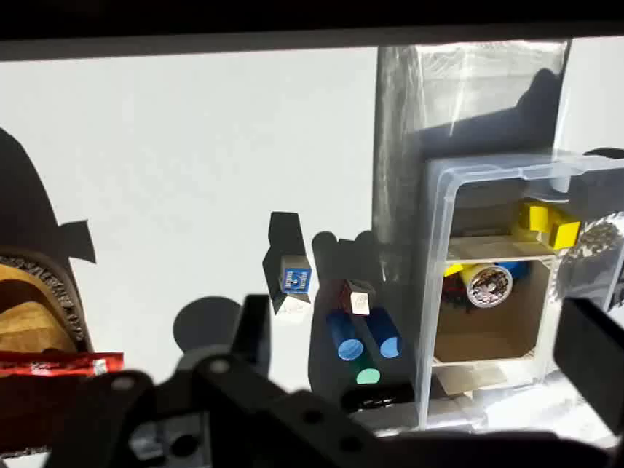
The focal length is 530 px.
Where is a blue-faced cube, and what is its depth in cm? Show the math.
Position in the image: (294, 264)
Edge pixels: (294, 292), (297, 255)
Apparent span = √((297 - 294)² + (292 - 255)²) = 37 px
True span ≈ 4.0 cm
Depth = focal length · true span / apparent span = 530 · 4.0 / 37 = 57.3 cm
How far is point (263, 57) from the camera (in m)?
0.48
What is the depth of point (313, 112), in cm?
51.4
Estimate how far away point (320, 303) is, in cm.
62.7
